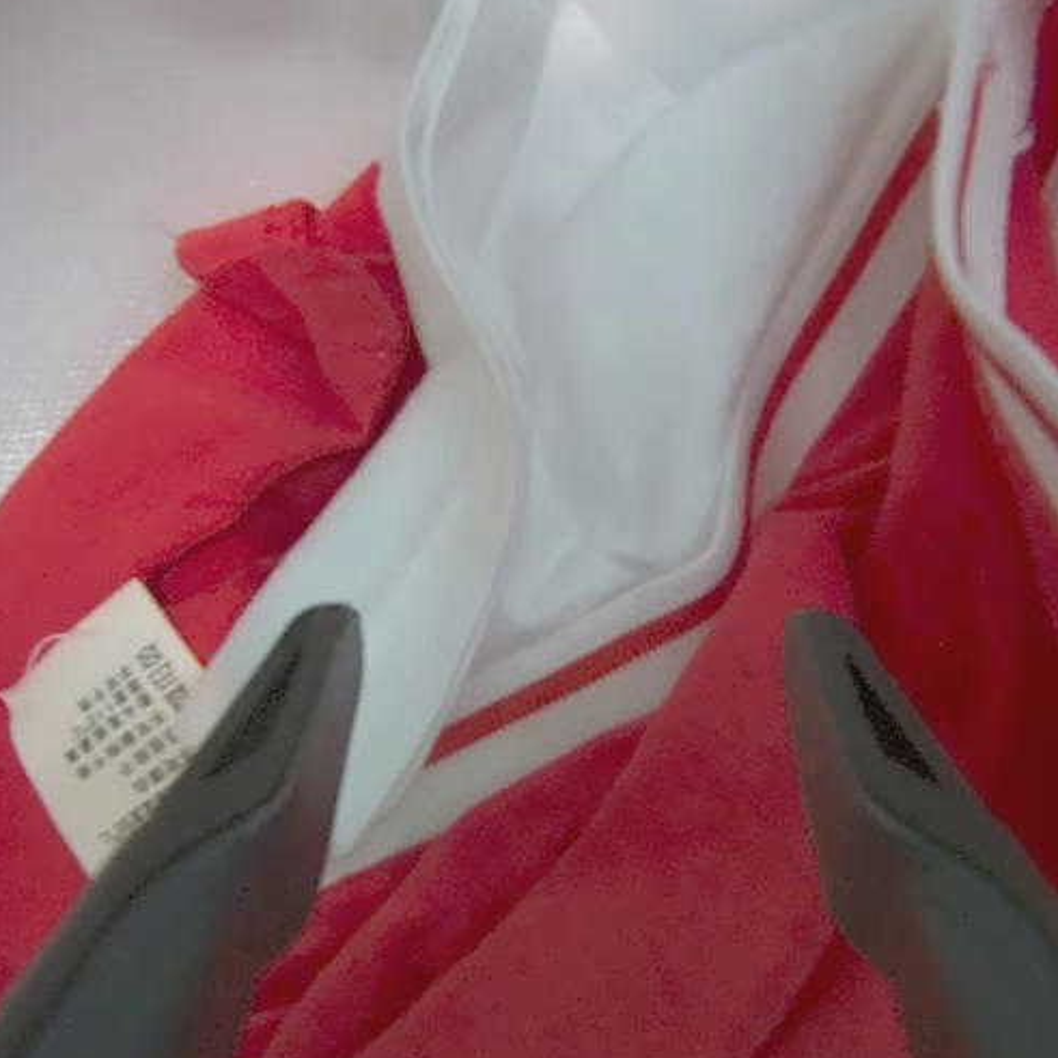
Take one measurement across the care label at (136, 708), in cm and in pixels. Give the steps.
Physical span ~ 2.6 cm
Edges: (32, 783), (201, 663)
Apparent span = sqrt((201 - 32)**2 + (783 - 663)**2) = 207 px
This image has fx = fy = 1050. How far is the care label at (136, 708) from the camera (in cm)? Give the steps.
Depth = focal length * physical span / apparent span = 1050 * 2.6 / 207 = 13.2 cm
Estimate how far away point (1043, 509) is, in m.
0.097
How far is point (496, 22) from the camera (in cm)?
13.6
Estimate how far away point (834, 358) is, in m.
0.137
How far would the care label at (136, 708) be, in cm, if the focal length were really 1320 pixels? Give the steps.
Depth = focal length * physical span / apparent span = 1320 * 2.6 / 207 = 16.6 cm
